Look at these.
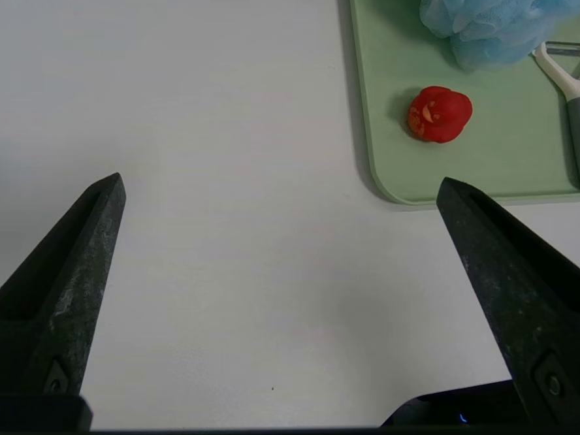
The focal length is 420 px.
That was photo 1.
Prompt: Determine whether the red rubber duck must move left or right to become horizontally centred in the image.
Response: left

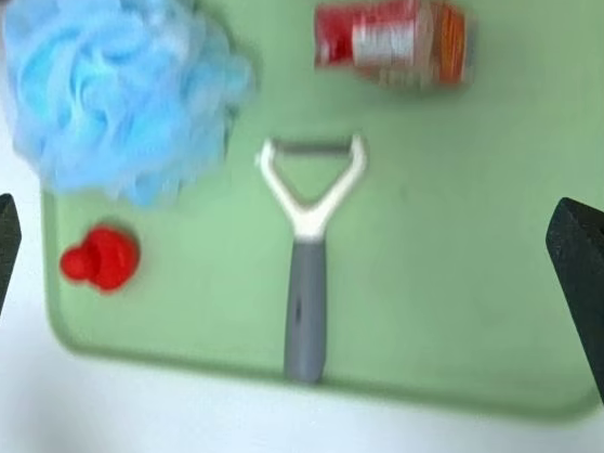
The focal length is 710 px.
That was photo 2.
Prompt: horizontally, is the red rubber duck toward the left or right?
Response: left

